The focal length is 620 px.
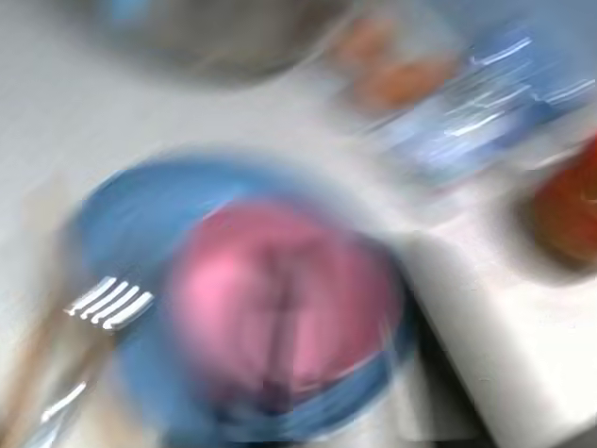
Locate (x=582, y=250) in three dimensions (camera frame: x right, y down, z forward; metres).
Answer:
(0.218, 0.021, 0.472)

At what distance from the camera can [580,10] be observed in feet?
1.530

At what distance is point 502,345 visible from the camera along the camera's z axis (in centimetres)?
42.4

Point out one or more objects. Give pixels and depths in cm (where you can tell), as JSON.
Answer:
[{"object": "bowl", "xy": [279, 302]}, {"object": "plate", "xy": [132, 220], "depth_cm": 34.4}]

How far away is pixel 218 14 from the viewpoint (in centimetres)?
47.0

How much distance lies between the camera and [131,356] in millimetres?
306

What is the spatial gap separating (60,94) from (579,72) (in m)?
0.382

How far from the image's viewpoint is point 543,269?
1.616 ft

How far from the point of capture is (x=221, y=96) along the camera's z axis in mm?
499

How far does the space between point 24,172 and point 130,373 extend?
15.9 cm

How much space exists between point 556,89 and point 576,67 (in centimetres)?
2.0

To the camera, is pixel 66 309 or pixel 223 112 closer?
pixel 66 309

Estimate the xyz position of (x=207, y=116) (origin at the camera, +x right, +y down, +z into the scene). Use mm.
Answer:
(-71, -81, 476)

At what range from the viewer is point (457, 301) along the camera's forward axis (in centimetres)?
43.8

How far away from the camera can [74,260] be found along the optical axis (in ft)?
1.076

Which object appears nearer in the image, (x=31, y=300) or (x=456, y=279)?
(x=31, y=300)

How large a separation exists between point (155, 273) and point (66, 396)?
78mm
